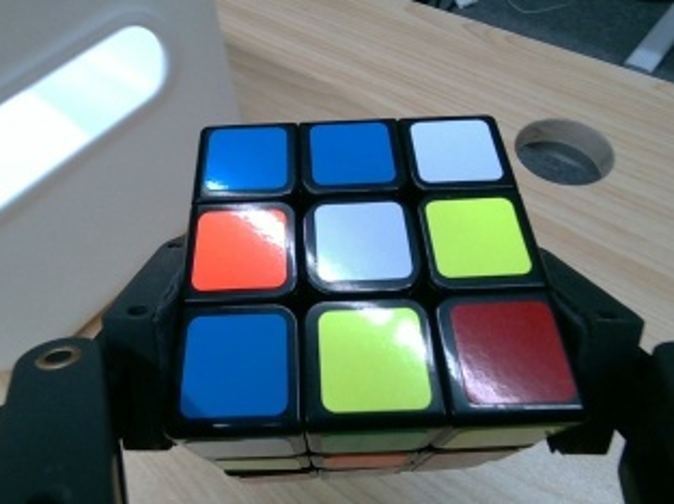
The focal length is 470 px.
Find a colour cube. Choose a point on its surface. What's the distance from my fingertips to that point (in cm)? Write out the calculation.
Where the fingertips would meet: at (348, 279), depth ≈ 11.2 cm
Colour cube: at (373, 362), depth ≈ 6.9 cm
Ahead = object depth − fingertip depth = 6.9 − 11.2 = -4.3 cm
Right of the fingertips ≈ 0.0 cm
Down from the fingertips ≈ 1.0 cm
Total distance = √(ahead² + right² + down²) = √((-4.3)² + 0.0² + 1.0²) = 4.4 cm
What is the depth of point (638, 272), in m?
0.207
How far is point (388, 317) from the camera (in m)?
0.073
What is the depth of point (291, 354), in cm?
7.0
